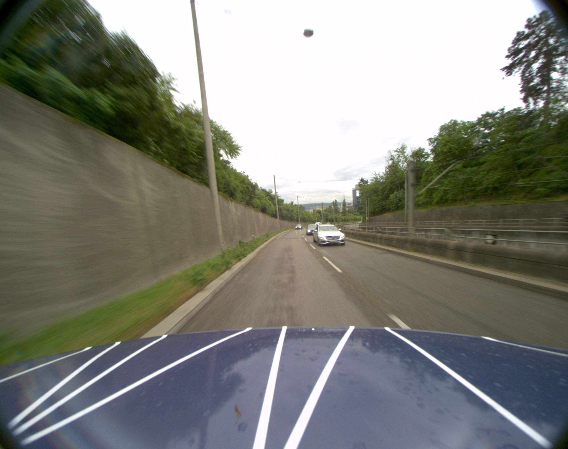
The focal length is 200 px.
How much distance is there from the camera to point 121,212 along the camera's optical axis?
4.14 m

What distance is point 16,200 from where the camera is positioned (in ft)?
8.37

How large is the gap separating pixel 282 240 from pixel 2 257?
1866 centimetres

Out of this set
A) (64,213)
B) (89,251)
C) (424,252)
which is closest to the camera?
(64,213)

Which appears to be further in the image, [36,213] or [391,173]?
[391,173]

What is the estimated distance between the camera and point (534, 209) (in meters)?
18.4

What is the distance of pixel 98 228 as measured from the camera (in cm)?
359

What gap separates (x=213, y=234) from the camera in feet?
29.0

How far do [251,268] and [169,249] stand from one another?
3.04 metres

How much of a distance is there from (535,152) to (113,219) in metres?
39.9

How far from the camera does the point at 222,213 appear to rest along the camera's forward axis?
34.7 feet

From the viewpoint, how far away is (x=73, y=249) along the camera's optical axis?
311 cm

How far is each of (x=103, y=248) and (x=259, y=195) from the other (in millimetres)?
27936

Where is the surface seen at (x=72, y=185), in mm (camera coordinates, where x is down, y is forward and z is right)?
(-668, 3266, -3482)

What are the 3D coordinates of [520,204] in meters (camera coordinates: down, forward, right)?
(-2.14, 19.61, 23.15)

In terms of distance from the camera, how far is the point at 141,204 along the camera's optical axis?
4.73 m

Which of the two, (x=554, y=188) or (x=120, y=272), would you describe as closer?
(x=120, y=272)

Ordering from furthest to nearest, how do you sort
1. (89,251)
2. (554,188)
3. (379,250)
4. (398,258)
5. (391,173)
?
(391,173) > (554,188) > (379,250) > (398,258) > (89,251)

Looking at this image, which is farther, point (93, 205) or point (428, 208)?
point (428, 208)

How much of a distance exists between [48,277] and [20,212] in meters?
0.90

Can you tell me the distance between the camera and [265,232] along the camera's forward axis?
24963mm

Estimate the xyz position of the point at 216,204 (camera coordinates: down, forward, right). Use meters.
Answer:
(-1.05, 9.54, -3.27)

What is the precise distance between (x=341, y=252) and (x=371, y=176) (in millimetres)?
61096
